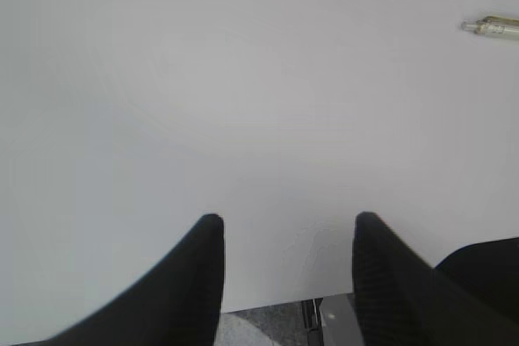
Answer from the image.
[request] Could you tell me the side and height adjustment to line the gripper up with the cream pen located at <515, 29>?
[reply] Right by 178 mm / up by 24 mm.
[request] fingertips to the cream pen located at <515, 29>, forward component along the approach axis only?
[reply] 247 mm.
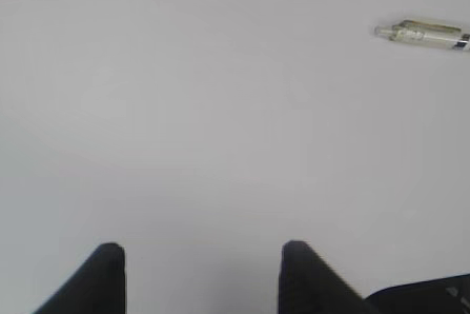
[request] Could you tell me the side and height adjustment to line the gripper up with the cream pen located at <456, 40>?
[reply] Right by 174 mm / up by 11 mm.
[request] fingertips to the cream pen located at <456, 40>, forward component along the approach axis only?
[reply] 255 mm.
